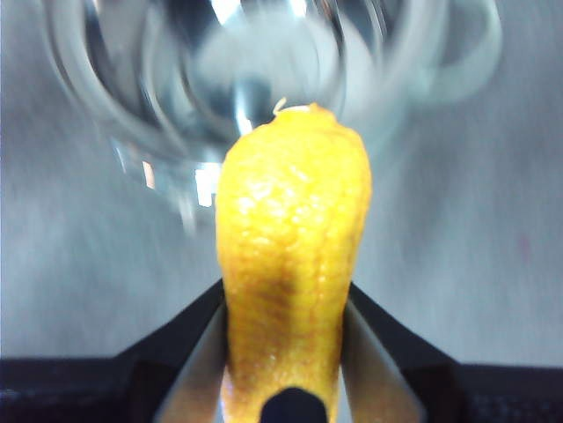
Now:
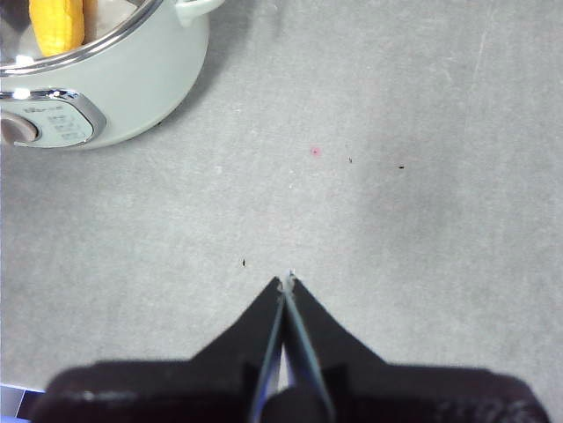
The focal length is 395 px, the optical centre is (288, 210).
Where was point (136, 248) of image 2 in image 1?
hidden
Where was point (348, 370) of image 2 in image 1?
on the gripper
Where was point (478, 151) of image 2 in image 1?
out of view
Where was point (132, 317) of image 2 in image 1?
hidden
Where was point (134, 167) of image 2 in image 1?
hidden
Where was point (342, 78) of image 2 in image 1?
out of view
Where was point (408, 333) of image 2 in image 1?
out of view
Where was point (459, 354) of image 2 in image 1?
out of view
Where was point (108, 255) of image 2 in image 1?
hidden
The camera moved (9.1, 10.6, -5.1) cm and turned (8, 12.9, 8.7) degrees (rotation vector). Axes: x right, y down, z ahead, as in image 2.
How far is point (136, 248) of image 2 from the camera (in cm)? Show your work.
In image 1: hidden, so can't triangulate
Depth by eye ≈ 36.7 cm
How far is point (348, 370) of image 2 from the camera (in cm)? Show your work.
In image 1: it moves with the camera, so can't triangulate
Depth by eye ≈ 5.8 cm
